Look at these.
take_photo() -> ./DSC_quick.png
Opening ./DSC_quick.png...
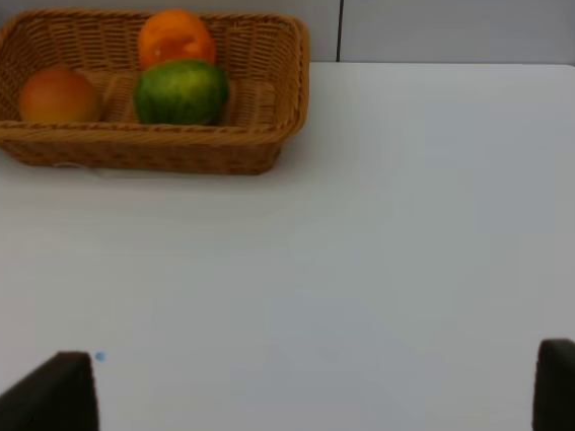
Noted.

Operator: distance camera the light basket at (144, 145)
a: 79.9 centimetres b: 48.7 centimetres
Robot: b
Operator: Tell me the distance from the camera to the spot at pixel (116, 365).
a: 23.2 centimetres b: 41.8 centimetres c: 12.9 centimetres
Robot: b
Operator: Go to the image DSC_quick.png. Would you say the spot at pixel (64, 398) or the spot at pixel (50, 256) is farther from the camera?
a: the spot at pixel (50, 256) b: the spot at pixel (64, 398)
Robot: a
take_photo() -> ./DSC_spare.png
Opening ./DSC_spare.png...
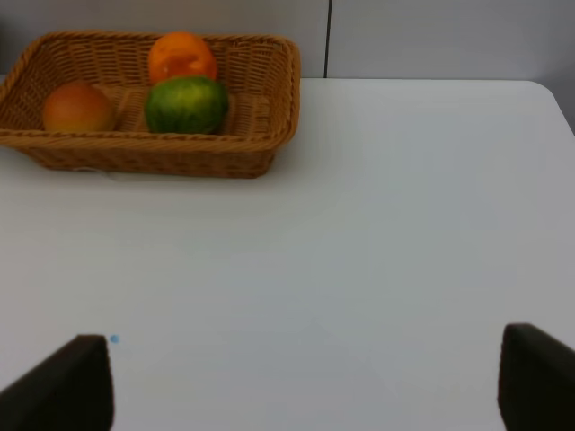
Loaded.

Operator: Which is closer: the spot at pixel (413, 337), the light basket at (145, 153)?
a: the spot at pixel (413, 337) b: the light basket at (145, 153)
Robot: a
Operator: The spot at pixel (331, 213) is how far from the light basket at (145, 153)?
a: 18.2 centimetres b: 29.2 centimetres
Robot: a
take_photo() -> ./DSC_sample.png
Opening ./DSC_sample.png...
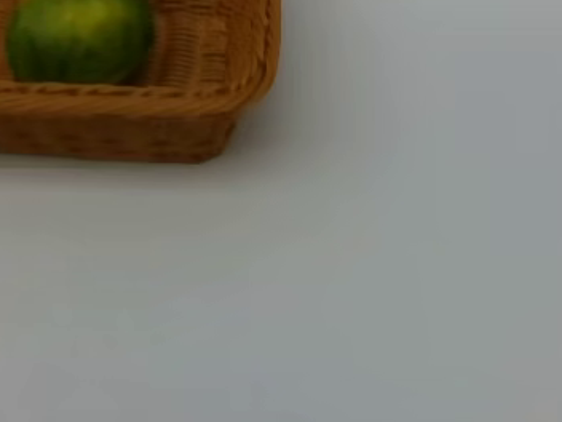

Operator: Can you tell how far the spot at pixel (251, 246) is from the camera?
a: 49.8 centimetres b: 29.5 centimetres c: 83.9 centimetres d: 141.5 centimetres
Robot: a
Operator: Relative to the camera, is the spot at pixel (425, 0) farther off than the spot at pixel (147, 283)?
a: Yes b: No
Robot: a
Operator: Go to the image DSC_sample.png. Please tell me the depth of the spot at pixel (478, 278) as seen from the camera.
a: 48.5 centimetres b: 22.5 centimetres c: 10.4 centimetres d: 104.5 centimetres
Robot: a
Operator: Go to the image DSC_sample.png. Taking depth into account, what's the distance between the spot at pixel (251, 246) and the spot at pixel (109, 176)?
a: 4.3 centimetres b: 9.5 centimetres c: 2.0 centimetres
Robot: b
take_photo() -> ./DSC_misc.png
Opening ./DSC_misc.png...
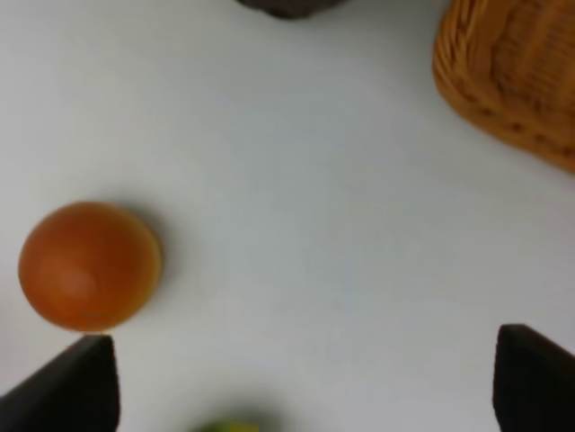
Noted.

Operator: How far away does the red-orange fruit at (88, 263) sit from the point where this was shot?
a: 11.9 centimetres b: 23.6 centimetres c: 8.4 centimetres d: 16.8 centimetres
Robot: b
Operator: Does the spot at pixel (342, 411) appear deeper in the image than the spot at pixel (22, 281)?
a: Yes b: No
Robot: a
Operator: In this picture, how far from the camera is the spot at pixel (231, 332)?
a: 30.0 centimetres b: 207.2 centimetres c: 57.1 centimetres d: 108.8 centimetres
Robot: a
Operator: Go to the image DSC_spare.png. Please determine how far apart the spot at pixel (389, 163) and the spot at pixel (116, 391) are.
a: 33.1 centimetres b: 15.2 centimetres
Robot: a
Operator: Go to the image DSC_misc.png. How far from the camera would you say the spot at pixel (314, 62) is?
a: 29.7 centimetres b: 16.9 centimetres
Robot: a
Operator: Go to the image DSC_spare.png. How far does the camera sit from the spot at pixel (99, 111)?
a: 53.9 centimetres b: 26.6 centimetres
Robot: a
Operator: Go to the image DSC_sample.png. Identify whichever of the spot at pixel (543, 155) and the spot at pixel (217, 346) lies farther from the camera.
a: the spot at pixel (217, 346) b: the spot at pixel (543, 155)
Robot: b
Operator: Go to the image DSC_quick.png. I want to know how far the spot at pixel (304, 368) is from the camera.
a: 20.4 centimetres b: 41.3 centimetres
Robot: b
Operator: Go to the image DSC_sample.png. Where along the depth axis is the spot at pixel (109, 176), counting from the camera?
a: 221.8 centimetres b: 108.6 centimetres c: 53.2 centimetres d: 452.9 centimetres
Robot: c
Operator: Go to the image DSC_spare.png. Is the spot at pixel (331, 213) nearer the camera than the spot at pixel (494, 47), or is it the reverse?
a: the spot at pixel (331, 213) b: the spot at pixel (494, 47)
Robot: a
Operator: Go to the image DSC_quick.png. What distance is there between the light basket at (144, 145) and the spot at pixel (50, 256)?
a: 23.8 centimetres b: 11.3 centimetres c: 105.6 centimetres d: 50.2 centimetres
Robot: b
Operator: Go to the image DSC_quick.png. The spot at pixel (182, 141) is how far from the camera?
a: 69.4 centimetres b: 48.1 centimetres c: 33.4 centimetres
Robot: b
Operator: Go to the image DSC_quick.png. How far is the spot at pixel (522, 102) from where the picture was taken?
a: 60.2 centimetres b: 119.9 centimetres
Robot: a
